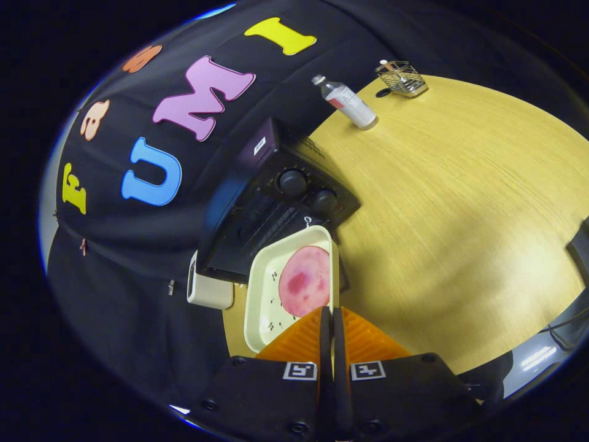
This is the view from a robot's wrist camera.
### From this vantage point, how far off is the black toaster oven at pixel (275,196) in centimetres? Answer in a sentence.
The black toaster oven at pixel (275,196) appears at a camera distance of 28.4 cm.

### How far is the table at pixel (465,233) from where the picture was taken in centimetres? Answer in a sentence.
In this image, the depth of the table at pixel (465,233) is roughly 18.2 cm.

### Is it the case that the plastic bottle at pixel (349,102) is closer to the camera than point (465,124)?
No.

### Estimate how far from the lens point (199,111) is. Use centimetres. Tell me briefly.
Point (199,111) lies at roughly 61.2 cm from the camera.

### What's the z-distance of point (196,143) from the camera in centimetres? Tell me briefly.
The photo places point (196,143) at a depth of 69.6 cm.

